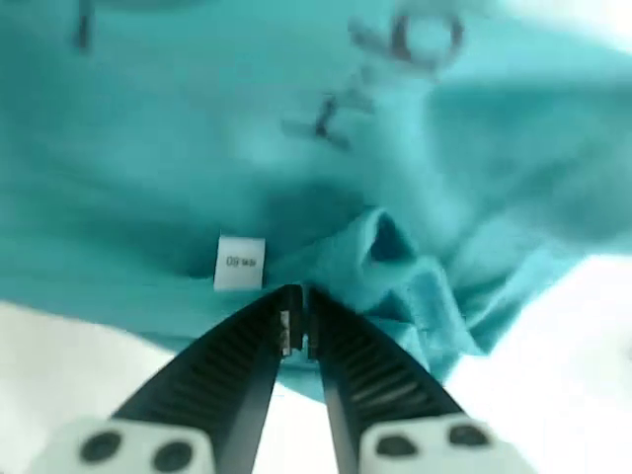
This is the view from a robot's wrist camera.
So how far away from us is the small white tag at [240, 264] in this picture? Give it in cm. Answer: 14 centimeters.
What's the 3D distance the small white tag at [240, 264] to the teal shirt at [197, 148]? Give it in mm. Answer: 37 millimeters.
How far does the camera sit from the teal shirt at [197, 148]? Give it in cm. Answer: 13 centimeters.
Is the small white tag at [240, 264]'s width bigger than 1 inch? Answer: No.
